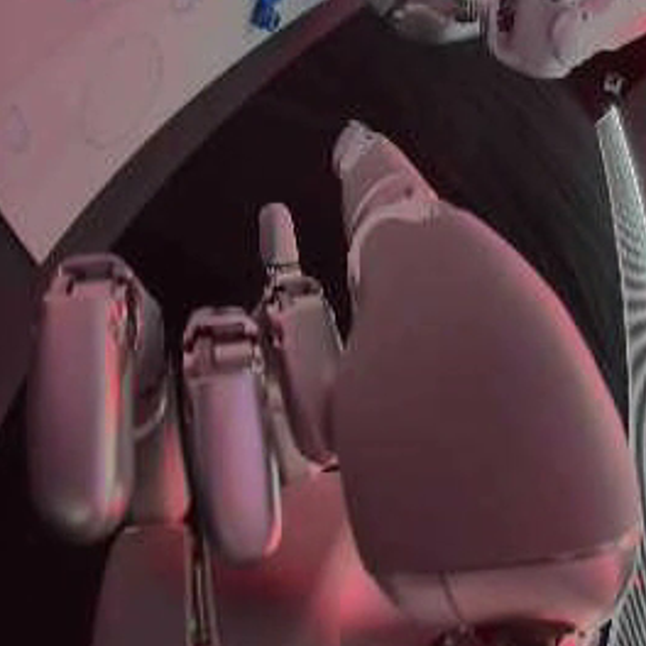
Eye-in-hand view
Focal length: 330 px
The picture puts point (94, 94) at a depth of 5.8 inches.
Of point (292, 8) and point (118, 152), the more remote from the camera is point (292, 8).
Point (96, 226) is at a depth of 9.4 inches.
Going straight from point (96, 226) to point (292, 8) covers 10.4 inches.
